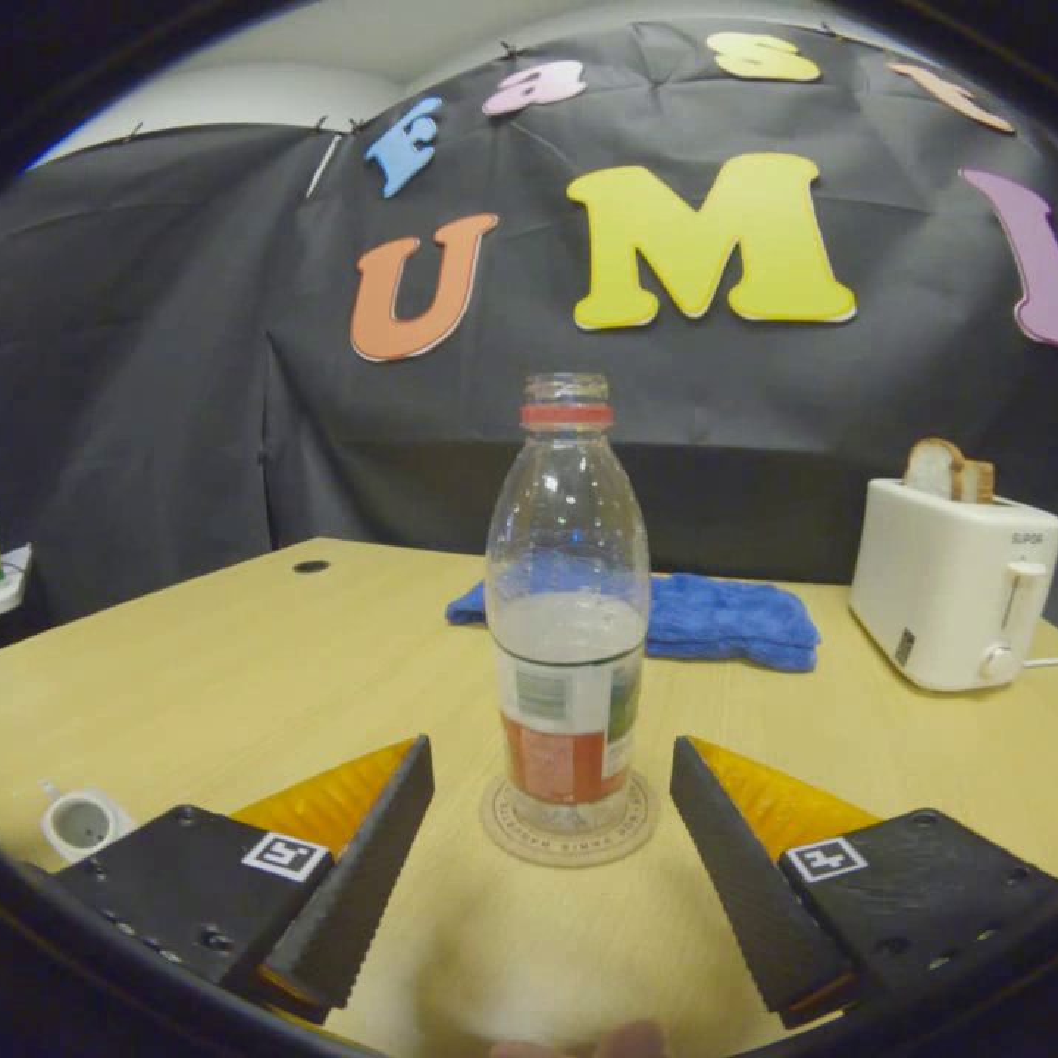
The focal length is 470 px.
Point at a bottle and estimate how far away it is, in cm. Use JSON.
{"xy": [570, 563], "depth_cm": 14.6}
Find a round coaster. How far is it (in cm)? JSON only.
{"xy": [544, 847], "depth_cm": 18.2}
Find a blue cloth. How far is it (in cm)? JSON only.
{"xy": [720, 619], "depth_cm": 41.5}
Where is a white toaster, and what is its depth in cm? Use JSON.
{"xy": [955, 563], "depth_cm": 24.9}
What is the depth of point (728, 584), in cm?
49.5
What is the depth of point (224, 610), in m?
0.488
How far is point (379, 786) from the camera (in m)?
0.107
